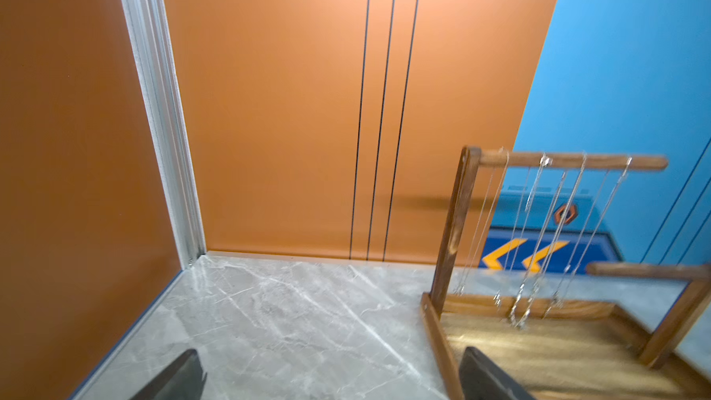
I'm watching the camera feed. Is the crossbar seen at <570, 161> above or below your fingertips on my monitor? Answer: The crossbar seen at <570, 161> appears above the fingertips in the shot.
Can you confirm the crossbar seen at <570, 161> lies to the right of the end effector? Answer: yep
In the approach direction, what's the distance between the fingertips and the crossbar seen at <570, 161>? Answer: Roughly 9.4 in ahead of the tips.
